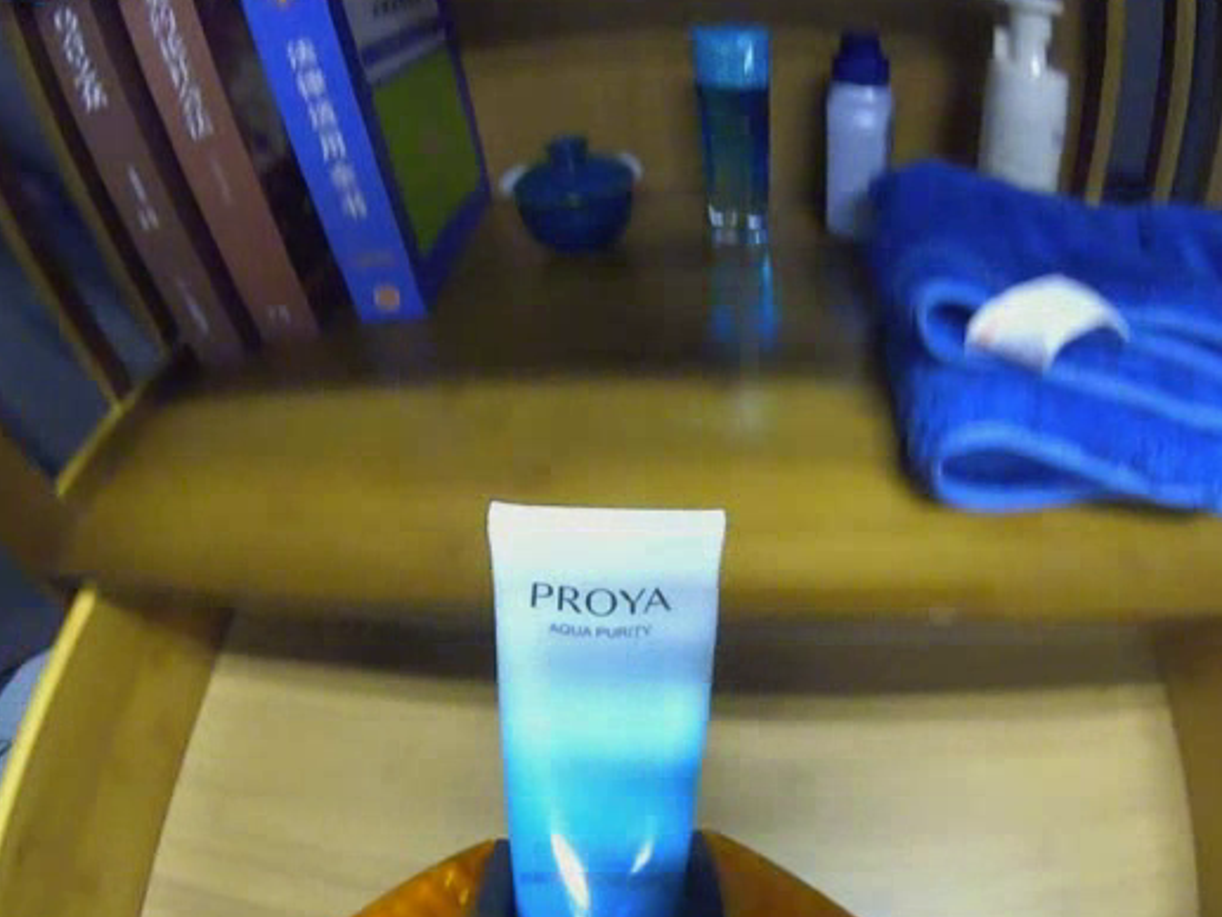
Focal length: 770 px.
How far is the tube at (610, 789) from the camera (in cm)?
13.9
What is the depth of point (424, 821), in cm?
30.5
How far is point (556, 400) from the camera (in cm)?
30.1
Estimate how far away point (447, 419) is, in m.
0.301
